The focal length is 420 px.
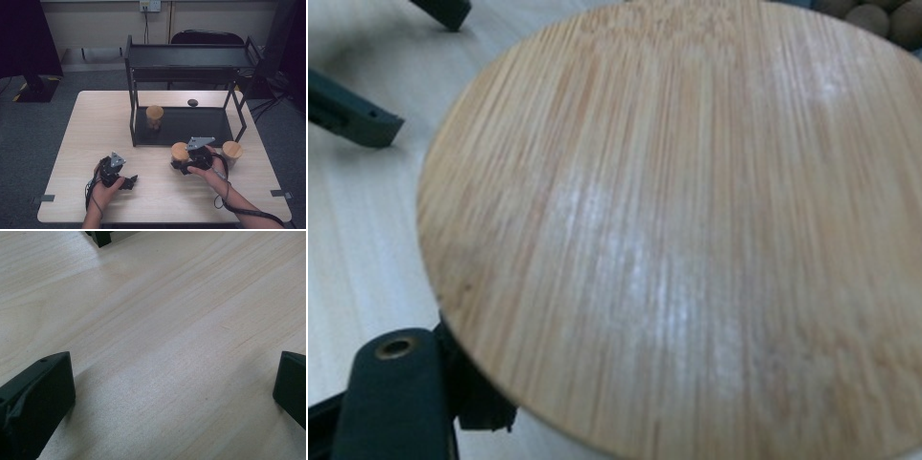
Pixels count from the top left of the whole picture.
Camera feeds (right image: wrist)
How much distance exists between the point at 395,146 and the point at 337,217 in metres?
0.043

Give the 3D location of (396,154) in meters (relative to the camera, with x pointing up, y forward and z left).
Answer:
(0.035, 0.202, 0.100)

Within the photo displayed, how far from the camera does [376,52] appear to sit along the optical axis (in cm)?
24.9

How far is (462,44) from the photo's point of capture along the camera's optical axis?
24.8cm

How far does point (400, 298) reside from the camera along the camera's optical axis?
0.522ft

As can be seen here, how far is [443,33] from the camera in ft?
0.840

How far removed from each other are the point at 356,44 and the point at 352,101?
0.099 meters

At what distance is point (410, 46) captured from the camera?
0.824 ft

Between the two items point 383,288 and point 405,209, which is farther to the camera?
point 405,209

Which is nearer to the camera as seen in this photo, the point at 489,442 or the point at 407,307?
the point at 489,442

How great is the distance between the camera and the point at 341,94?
179mm

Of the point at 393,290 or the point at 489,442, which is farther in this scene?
the point at 393,290

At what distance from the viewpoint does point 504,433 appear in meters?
0.130

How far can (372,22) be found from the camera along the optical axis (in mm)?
267

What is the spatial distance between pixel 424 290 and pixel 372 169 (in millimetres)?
73

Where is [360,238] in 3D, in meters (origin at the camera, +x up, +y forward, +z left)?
(-0.003, 0.176, 0.101)

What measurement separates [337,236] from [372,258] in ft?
0.066
